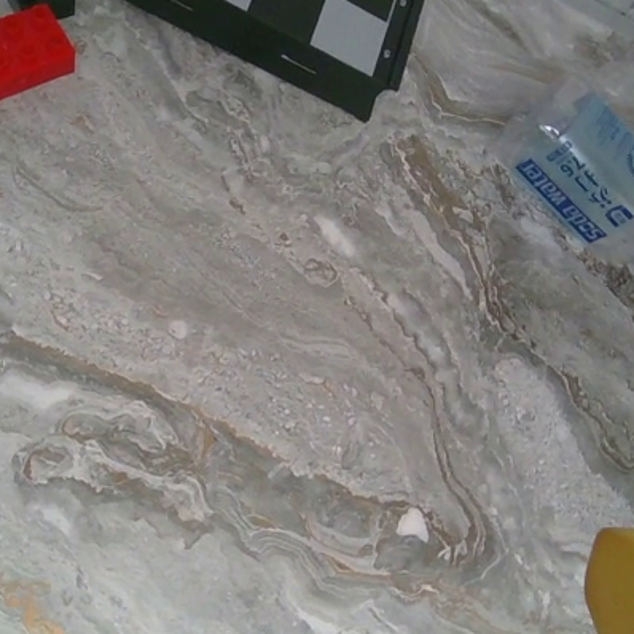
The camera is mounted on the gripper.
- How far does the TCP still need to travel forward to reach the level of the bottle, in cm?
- 32.8 cm
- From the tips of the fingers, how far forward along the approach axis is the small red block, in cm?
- 28.1 cm
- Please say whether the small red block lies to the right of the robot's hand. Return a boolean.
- false
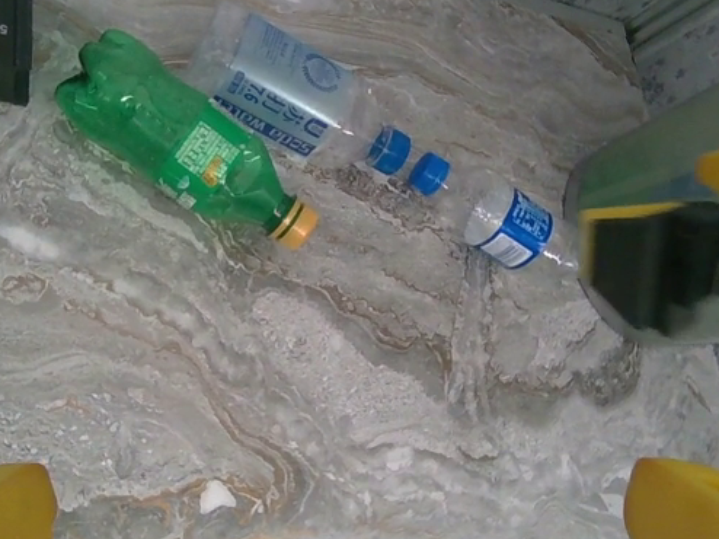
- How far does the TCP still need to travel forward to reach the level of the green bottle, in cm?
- 24.3 cm
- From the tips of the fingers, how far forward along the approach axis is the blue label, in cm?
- 34.4 cm
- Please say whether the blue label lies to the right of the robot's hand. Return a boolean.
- true
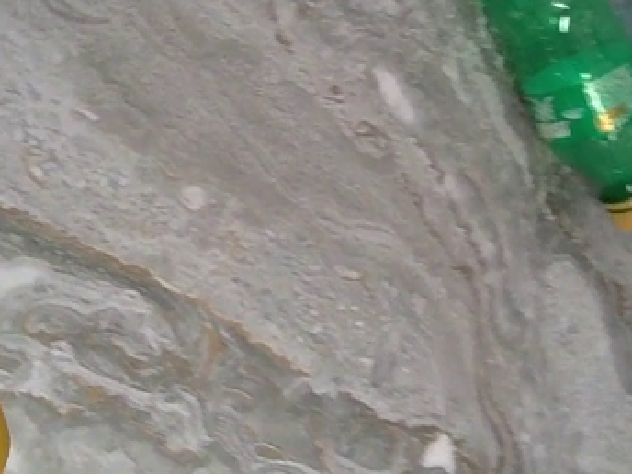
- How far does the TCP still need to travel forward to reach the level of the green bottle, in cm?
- 27.1 cm
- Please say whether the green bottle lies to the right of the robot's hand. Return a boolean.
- true
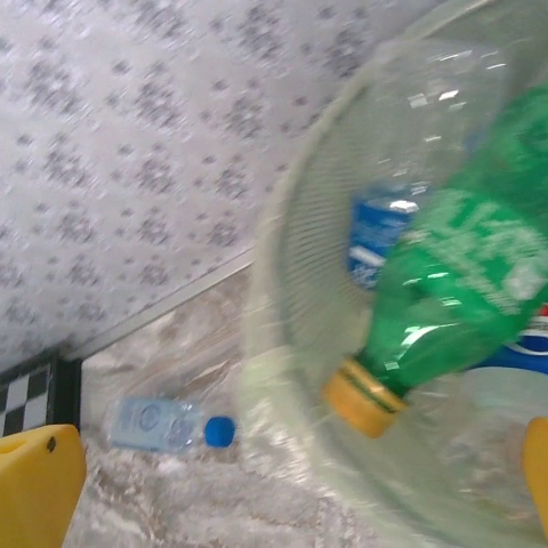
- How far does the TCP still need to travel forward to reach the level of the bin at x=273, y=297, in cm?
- 10.5 cm
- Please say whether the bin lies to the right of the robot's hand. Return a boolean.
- false
